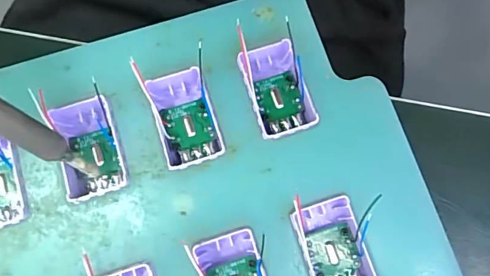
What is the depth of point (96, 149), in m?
0.14
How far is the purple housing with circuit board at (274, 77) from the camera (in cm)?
14.6
